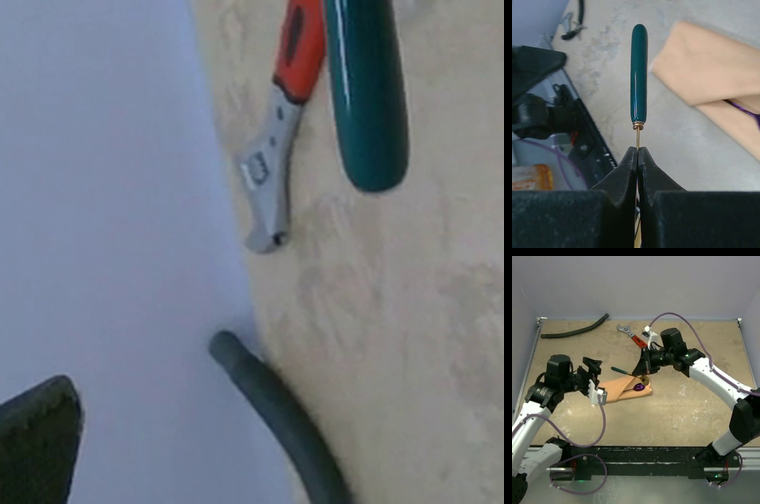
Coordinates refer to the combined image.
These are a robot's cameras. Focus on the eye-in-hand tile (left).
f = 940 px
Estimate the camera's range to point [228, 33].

It's roughly 63.2 cm from the lens.

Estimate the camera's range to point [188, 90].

It's roughly 70.0 cm from the lens.

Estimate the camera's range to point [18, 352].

It's roughly 63.4 cm from the lens.

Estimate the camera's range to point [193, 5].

It's roughly 66.7 cm from the lens.

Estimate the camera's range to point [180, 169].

It's roughly 69.2 cm from the lens.

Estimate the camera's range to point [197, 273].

It's roughly 69.0 cm from the lens.

